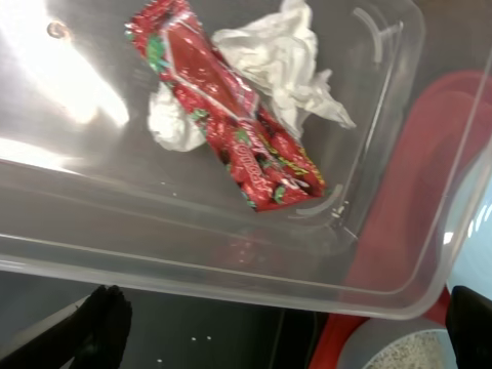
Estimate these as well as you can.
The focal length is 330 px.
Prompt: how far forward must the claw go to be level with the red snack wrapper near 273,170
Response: 0.113 m

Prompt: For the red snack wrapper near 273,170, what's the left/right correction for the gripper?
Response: 0.009 m left

